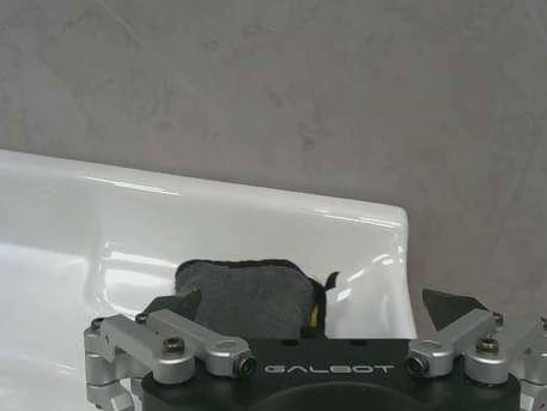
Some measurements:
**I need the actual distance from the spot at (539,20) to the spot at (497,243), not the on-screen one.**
0.158 m

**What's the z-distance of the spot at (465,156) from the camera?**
0.312 m

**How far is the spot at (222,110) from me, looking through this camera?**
0.317 m

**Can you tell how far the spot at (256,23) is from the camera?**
0.284 m

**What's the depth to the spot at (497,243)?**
0.343 m

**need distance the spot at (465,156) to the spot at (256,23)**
0.163 m

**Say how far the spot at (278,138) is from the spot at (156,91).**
0.088 m

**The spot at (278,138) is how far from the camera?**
0.323 m

